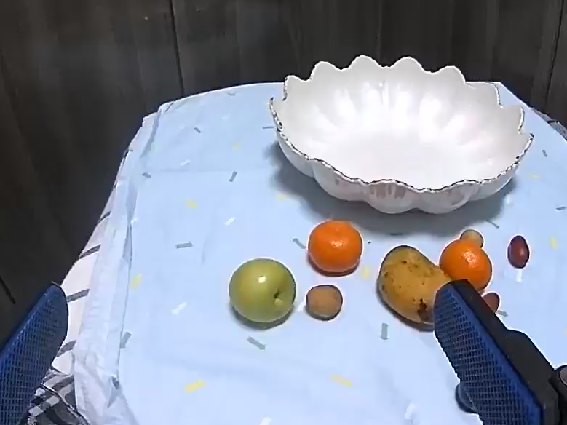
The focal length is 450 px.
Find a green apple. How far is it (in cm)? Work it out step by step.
Position in the image: (263, 290)
Edges: (228, 292), (296, 292)
Size in pixels = 296 - 228 = 68 px
Real size ≈ 4.9 cm
Distance from the camera = focal length · real size / size in pixels = 450 · 4.9 / 68 = 32.4 cm
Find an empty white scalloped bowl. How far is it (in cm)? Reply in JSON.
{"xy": [401, 126], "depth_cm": 54.1}
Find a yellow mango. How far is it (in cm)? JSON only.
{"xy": [409, 284], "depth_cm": 30.1}
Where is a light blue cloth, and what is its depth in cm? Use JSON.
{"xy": [292, 388], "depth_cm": 26.8}
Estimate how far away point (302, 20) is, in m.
0.766
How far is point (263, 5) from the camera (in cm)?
71.3
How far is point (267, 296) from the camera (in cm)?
30.2
